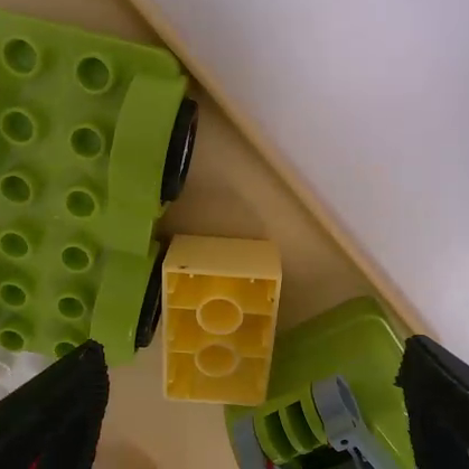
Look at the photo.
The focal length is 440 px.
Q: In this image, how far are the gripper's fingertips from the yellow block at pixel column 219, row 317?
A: 1.2 inches
